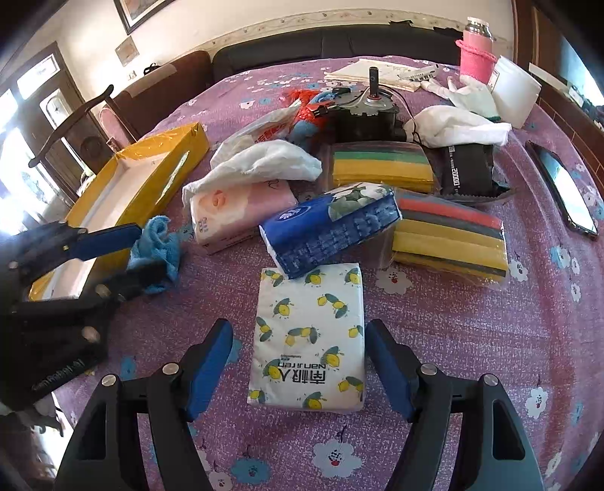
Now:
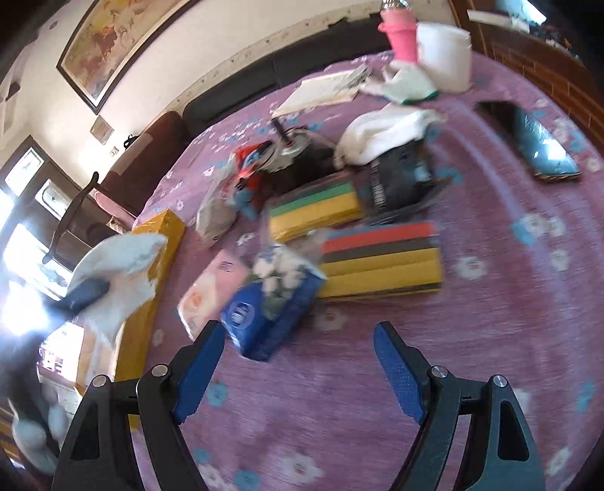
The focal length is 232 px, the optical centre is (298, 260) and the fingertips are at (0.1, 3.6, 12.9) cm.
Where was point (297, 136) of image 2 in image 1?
[381, 95]
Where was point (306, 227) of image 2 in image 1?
[373, 180]
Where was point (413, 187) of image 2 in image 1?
[492, 183]
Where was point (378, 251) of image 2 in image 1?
[456, 225]
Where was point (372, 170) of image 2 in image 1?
[449, 154]
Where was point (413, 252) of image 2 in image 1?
[487, 237]
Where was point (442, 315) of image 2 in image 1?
[497, 304]
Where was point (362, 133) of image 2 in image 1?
[446, 120]
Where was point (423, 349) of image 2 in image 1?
[480, 331]
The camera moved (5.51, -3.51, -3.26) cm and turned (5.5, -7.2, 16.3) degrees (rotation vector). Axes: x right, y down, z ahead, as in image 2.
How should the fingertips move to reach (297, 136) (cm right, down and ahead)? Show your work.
Same point in image 1: (381, 95)
Lens distortion: too large to triangulate
Estimated depth: about 20.2 cm
Right of the camera: about -0.1 cm
Down from the camera: about -12.0 cm
From the fingertips = (right, down, depth) - fingertips = (-0.1, -12.0, 20.2) - (0.1, 3.6, 12.9) = (-0.2, -15.6, 7.3) cm
Between the fingers? no
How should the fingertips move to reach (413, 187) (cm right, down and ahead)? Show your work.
Same point in image 1: (492, 183)
Lens distortion: too large to triangulate
Estimated depth: about 14.1 cm
Right of the camera: about 7.9 cm
Down from the camera: about -5.0 cm
From the fingertips = (right, down, depth) - fingertips = (7.9, -5.0, 14.1) - (0.1, 3.6, 12.9) = (7.8, -8.6, 1.2) cm
Between the fingers? no
